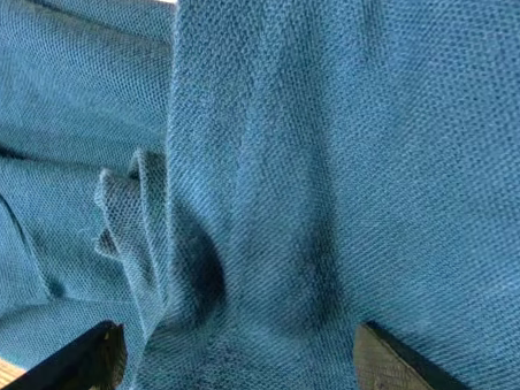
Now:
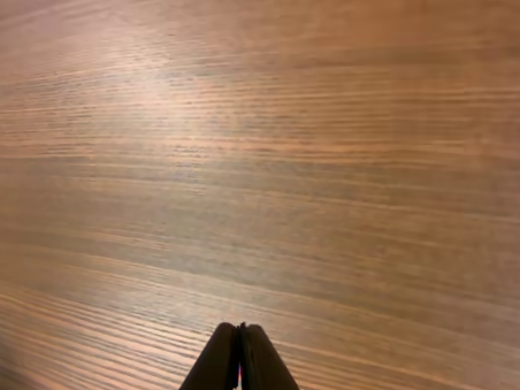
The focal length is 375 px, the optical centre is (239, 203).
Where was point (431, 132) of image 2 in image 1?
out of view
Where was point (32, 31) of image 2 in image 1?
out of view
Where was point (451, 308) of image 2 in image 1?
out of view
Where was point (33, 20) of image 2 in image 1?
out of view
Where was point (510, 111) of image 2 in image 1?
out of view
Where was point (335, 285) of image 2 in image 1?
out of view
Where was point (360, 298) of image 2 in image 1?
out of view
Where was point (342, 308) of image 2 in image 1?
out of view
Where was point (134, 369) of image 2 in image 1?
out of view
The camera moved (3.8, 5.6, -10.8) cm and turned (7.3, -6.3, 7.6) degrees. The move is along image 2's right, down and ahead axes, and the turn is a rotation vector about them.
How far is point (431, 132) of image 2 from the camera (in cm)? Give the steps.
Match in image 1: out of view, so can't triangulate
Depth by eye: about 18.8 cm
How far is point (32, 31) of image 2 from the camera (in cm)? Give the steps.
Match in image 1: out of view, so can't triangulate
Depth by eye: about 28.9 cm
